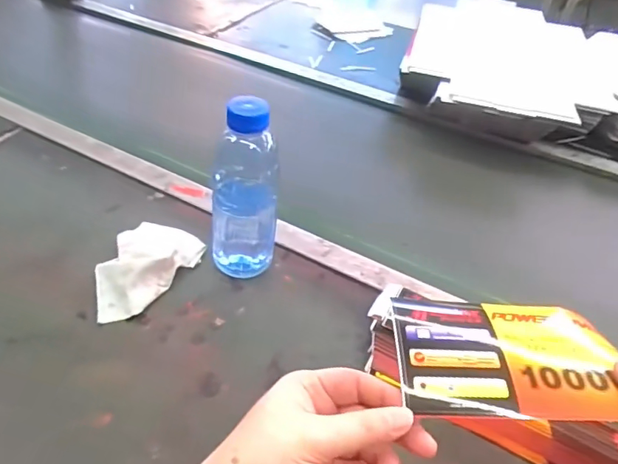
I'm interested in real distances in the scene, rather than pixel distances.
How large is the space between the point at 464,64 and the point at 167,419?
2.524 feet

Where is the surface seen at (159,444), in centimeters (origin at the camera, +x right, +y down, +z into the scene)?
(-13.4, 18.9, 42.4)

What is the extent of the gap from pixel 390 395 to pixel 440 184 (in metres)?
0.609

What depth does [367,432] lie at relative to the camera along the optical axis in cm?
26.4

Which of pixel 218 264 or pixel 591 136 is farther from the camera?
pixel 591 136

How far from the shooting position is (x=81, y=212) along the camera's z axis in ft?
1.998

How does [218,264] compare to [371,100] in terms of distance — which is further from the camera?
[371,100]

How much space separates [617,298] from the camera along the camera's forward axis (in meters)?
0.747

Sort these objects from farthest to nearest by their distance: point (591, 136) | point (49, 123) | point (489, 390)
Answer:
point (591, 136) > point (49, 123) > point (489, 390)

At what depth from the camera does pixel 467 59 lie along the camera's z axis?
35.67 inches

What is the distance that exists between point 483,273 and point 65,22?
1.035 metres

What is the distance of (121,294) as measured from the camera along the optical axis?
51.7 cm

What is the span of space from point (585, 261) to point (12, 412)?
77.4 centimetres

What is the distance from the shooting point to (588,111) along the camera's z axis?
0.803m

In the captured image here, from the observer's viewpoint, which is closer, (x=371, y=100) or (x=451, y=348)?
(x=451, y=348)

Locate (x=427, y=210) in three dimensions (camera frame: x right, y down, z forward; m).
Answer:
(0.203, -0.038, 0.857)

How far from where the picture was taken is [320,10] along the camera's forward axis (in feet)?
3.791

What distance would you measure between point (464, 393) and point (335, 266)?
1.038 ft

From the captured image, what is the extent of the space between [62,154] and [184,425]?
1.482 ft

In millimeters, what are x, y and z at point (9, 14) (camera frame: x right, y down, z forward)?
(-707, -514, 1093)

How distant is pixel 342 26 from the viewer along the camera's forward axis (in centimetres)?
112.2

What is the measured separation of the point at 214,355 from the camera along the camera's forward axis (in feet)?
1.616

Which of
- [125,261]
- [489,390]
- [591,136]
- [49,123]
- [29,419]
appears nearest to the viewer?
[489,390]
